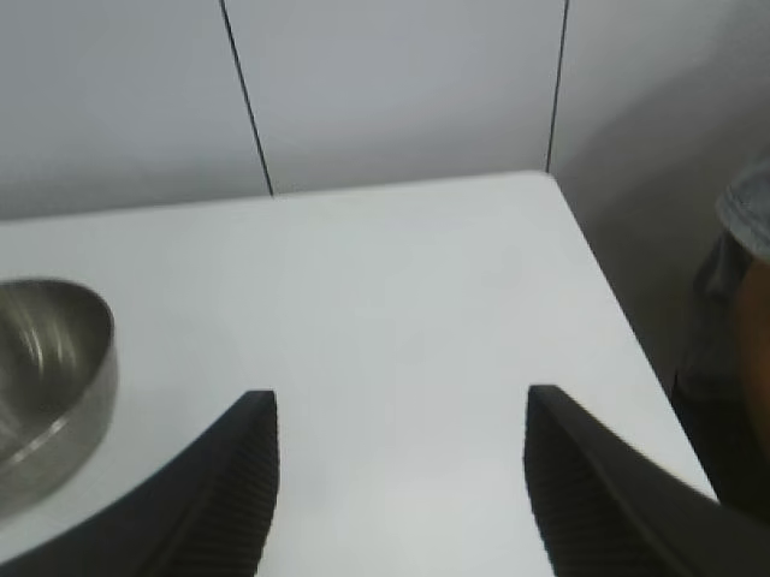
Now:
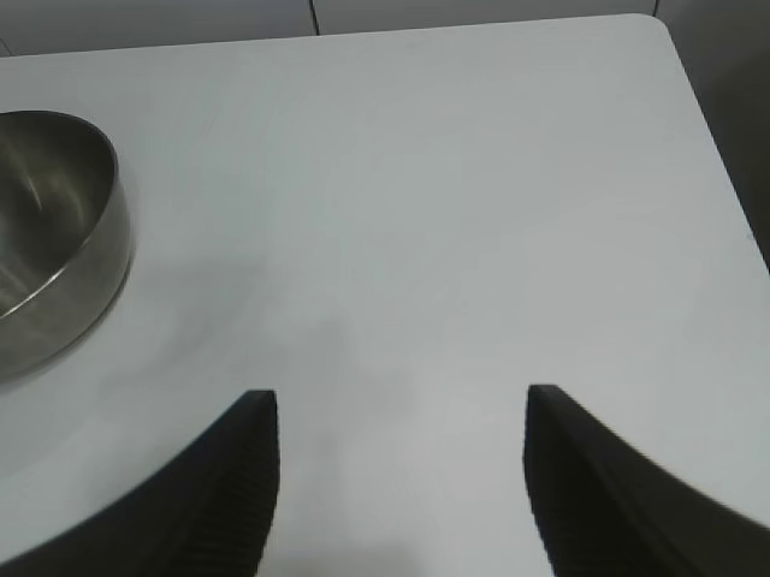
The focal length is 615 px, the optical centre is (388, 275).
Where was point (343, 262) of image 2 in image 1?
[308, 392]
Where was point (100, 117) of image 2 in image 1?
[83, 274]
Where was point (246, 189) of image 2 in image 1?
[219, 332]
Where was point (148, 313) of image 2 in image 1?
[138, 449]
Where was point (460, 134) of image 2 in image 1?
[399, 275]
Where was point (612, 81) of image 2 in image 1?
[518, 227]
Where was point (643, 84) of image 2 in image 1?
[542, 229]
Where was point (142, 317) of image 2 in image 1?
[133, 454]
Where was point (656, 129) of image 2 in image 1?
[555, 265]
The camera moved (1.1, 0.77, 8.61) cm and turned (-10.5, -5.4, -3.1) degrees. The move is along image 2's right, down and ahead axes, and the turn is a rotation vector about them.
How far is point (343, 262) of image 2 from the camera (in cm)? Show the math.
Match in image 1: (308, 392)
Lens distortion: small
With the camera's turn undone = (308, 392) rotated by (10.5, 5.4, 3.1) degrees = (364, 275)
Disparity in x = 364 - 343 = 21 px
Pixels from centre = 364 - 388 = -24 px
Depth = (focal length * move right - pixels from centre * move ahead) / disparity = (615 * 1.1 - (-24) * 8.61) / 21 = (676.5 - (-206.64)) / 21 = 883.14 / 21 = 42.1 cm
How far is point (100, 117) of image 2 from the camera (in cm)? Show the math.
Match in image 1: (83, 274)
Lens distortion: small
With the camera's turn undone = (83, 274) rotated by (10.5, 5.4, 3.1) degrees = (151, 148)
Disparity in x = 151 - 100 = 51 px
Pixels from centre = 151 - 388 = -237 px
Depth = (focal length * move right - pixels from centre * move ahead) / disparity = (615 * 1.1 - (-237) * 8.61) / 51 = (676.5 - (-2040.57)) / 51 = 2717.07 / 51 = 53.3 cm
